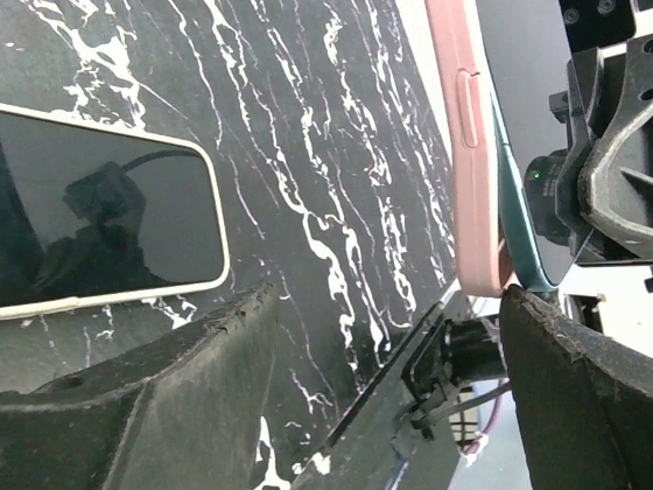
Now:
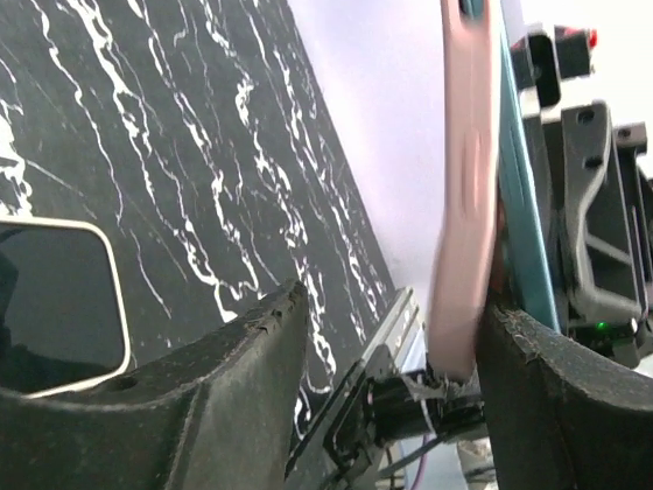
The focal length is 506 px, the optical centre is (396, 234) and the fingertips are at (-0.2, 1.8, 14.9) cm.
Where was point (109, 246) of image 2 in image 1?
[210, 166]
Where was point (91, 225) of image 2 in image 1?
[195, 145]
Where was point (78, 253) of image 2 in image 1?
[186, 173]
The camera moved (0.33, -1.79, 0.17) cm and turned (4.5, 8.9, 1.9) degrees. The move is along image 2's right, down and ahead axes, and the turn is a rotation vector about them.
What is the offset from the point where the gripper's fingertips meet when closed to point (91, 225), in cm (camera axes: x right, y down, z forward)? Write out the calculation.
Match in image 1: (195, 145)
Lens distortion: small
With the camera's turn undone = (195, 145) rotated by (-4.5, -8.9, -1.9) degrees = (98, 189)
Parallax in y = 189 - 225 = -36 px
Pixels from centre = 189 - 234 = -45 px
Depth = (focal length · move down - pixels from centre · move ahead) / parallax = (506 · (-1.79) - (-45) · 0.17) / (-36) = (-905.74 - (-7.65)) / (-36) = -898.09 / (-36) = 24.9 cm
Right of the camera ≈ -15.2 cm
Down from the camera ≈ -0.4 cm
From the fingertips = (right, down, depth) - fingertips = (-15.2, -0.4, 24.9) - (-0.2, 1.8, 14.9) = (-15.0, -2.2, 10.0) cm
Would closing now pinch that exact spot? no
